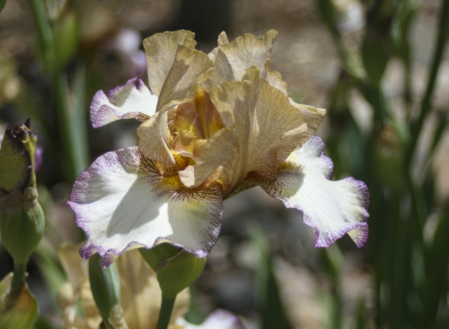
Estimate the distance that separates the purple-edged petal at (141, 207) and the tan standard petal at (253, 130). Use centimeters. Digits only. 4.9
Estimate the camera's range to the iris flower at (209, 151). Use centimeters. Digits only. 23.5
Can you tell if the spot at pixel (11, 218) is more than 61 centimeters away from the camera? No.
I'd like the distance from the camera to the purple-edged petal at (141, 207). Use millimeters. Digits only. 238
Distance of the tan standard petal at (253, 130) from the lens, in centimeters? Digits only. 24.6
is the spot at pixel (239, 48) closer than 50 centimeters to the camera Yes.
